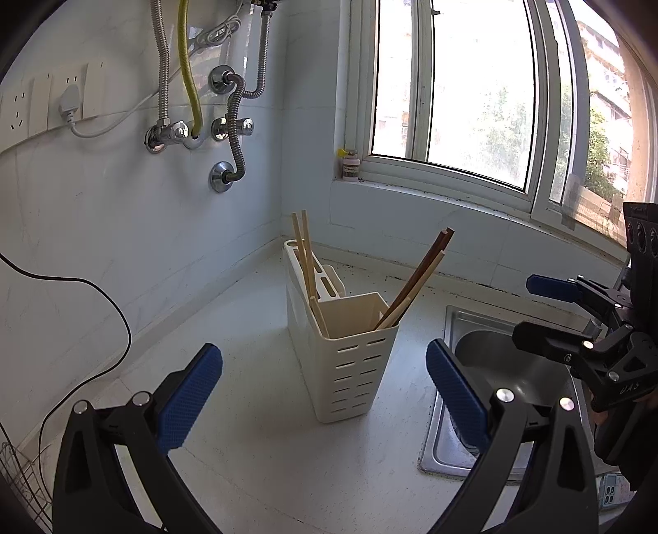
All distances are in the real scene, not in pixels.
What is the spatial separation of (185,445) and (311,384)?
198 mm

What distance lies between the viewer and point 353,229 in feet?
2.066

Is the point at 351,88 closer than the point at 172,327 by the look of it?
No

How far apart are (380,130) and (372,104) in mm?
74

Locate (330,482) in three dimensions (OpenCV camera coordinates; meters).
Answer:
(0.006, 0.242, 0.224)

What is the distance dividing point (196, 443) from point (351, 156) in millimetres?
645

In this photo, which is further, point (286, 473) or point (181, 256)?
point (181, 256)

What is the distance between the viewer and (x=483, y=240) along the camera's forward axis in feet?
1.639

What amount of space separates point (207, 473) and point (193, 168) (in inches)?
18.81

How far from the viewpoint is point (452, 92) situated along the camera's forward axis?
1.502 ft

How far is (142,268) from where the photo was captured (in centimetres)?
34.1

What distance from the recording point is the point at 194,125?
327mm

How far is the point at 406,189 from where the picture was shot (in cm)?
55.9

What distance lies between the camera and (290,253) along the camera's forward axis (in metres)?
0.338

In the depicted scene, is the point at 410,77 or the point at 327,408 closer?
the point at 327,408

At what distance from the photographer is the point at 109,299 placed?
0.282m

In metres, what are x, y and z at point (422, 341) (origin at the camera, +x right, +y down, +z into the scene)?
(0.180, 0.122, 0.436)

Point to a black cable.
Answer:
[128, 330]

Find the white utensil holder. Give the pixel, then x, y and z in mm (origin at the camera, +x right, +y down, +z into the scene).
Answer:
(350, 362), at (23, 82, 230)

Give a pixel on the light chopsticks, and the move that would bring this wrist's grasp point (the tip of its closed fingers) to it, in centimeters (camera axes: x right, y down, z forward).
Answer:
(305, 250), offset (-1.8, -5.7, 9.6)

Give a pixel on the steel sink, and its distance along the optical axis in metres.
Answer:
(493,362), 0.483 metres
